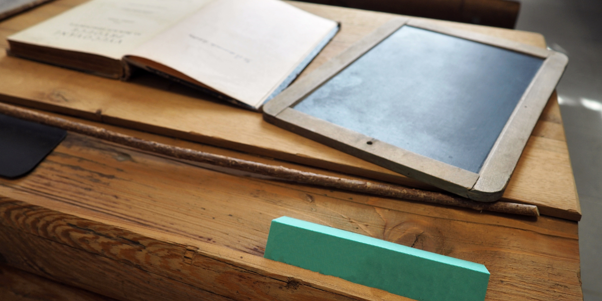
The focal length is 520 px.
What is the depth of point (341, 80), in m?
0.469
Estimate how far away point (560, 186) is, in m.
0.381
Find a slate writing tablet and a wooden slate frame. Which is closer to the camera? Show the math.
Slate writing tablet: at (427, 105), depth ≈ 44.0 cm
Wooden slate frame: at (415, 161), depth ≈ 37.9 cm
Comparison: 37.9 < 44.0
Closer: wooden slate frame
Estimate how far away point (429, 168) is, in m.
0.373
